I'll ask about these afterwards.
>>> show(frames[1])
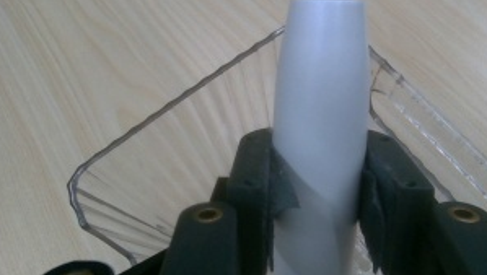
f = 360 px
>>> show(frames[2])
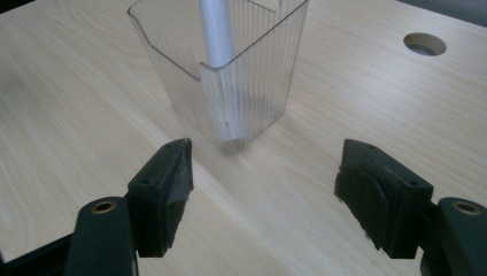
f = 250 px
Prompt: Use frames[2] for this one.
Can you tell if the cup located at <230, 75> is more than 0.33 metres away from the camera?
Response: Nope.

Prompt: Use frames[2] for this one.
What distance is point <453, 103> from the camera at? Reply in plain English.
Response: It's 0.257 metres away.

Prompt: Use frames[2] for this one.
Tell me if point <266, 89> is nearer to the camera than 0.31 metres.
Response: Yep.

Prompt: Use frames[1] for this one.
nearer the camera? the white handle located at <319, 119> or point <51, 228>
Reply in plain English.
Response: Closer: the white handle located at <319, 119>

